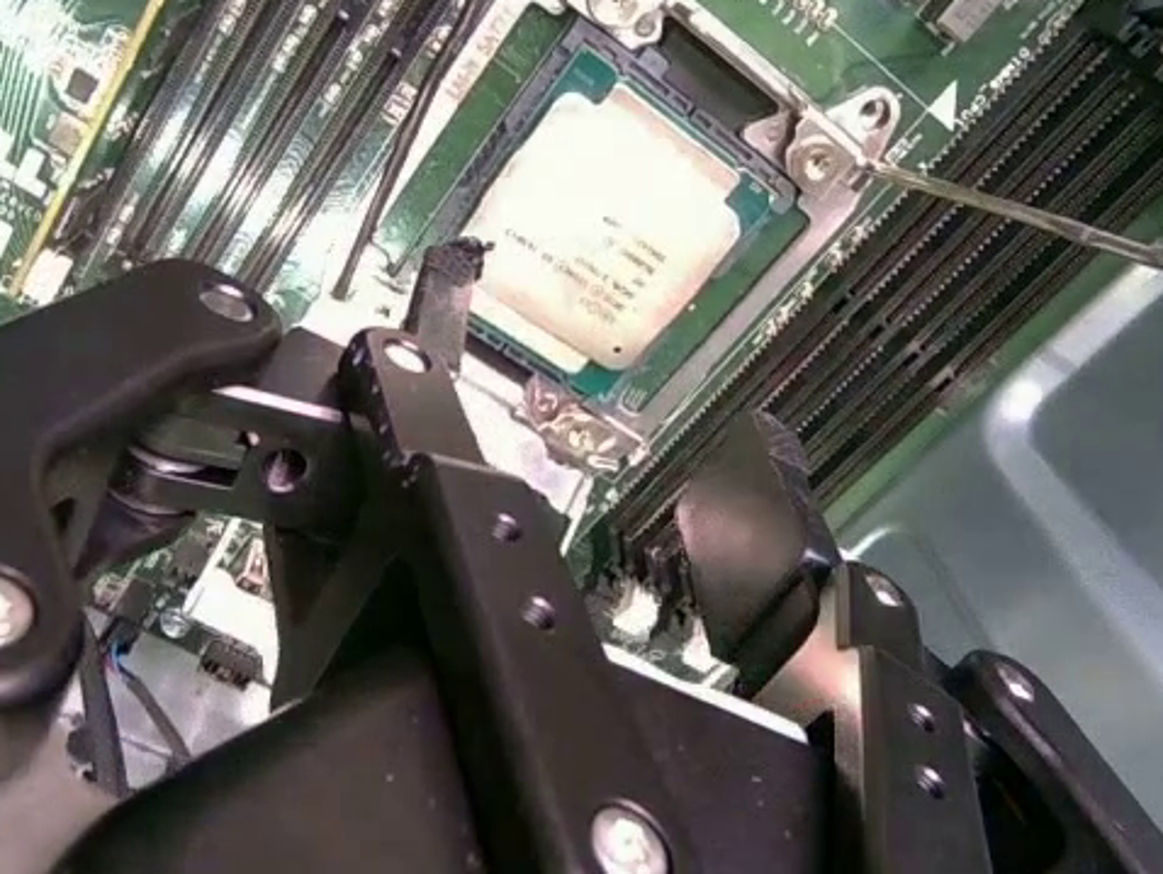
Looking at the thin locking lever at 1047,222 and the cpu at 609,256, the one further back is the cpu.
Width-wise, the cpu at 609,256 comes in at 4.2 cm.
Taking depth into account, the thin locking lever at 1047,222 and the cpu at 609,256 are 7.2 cm apart.
